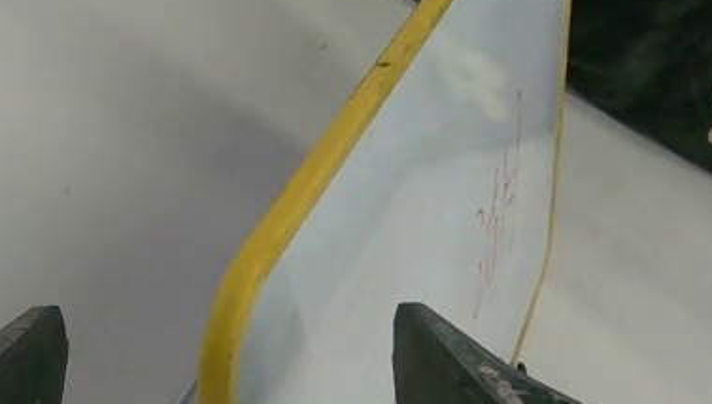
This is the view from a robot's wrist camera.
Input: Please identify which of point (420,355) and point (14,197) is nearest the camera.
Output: point (420,355)
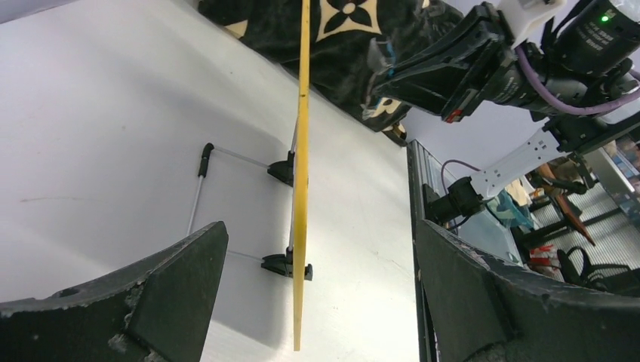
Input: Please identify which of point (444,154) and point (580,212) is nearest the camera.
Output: point (444,154)
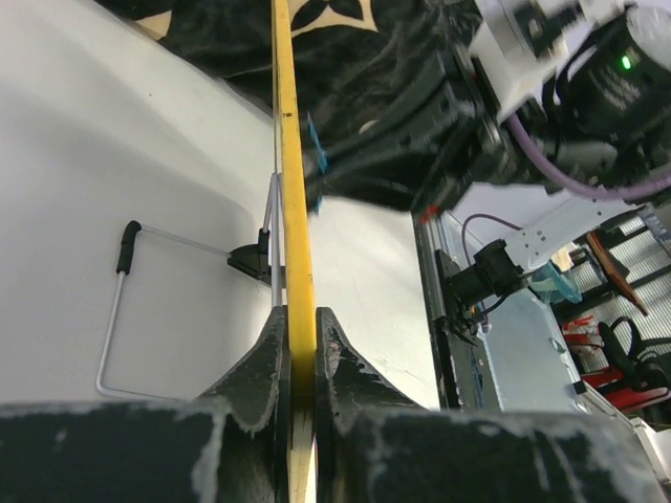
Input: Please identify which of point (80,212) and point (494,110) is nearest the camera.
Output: point (494,110)
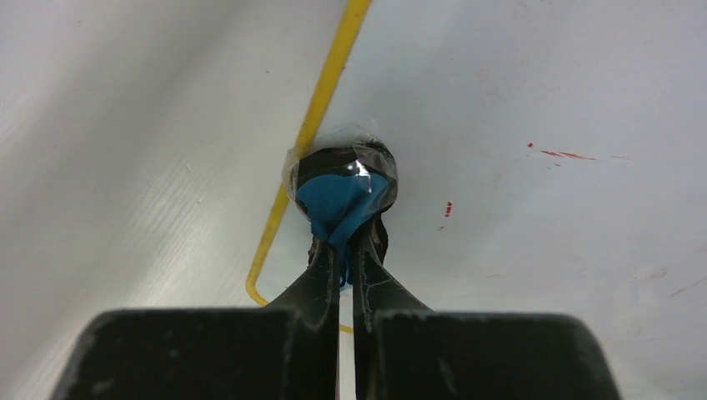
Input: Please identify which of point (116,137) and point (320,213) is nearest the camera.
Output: point (320,213)
